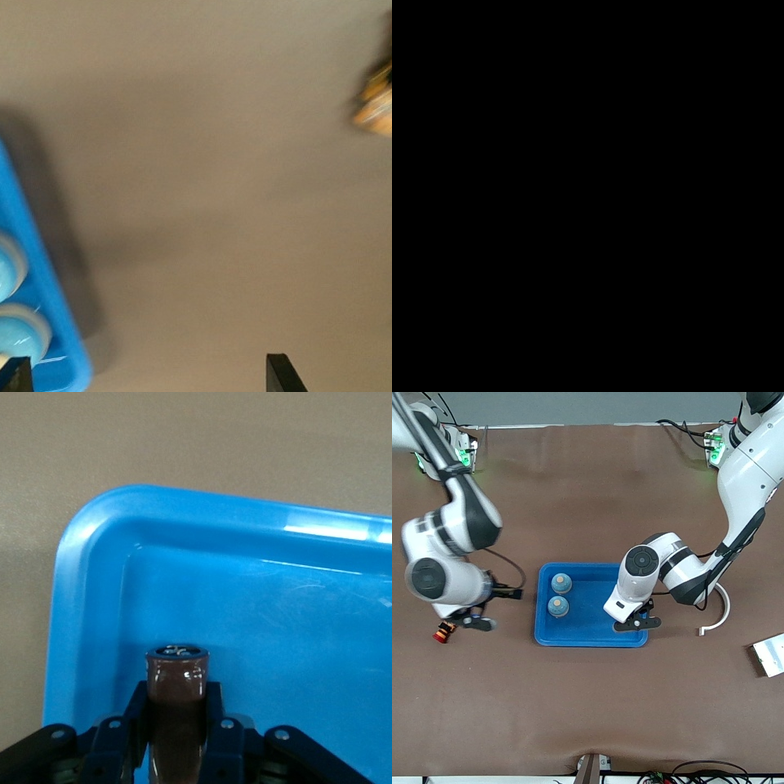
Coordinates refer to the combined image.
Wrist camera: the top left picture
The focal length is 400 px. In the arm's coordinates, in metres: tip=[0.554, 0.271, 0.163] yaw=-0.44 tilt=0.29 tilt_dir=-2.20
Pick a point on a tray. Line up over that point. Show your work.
Tray: at (66, 365)
Where the gripper would land: (170, 210)
Offset right in the image ≈ -0.096 m
Offset up in the image ≈ -0.147 m
Image right, in the arm's axes = (cos(yaw), sin(yaw)) = (cos(-0.44), sin(-0.44)) = (0.905, -0.426)
Image up, in the arm's axes = (-sin(yaw), cos(yaw)) = (0.426, 0.905)
Move = offset right · image right + offset up · image up = -0.096 · (0.905, -0.426) + (-0.147) · (0.426, 0.905) = (-0.150, -0.092) m
New position = tip + move = (0.554, 0.271) + (-0.150, -0.092) = (0.404, 0.179) m
Length of the move = √((-0.150)² + (-0.092)²) = 0.176 m
Lined up before moving (within 0.02 m)? 0.176 ≥ 0.02, so no
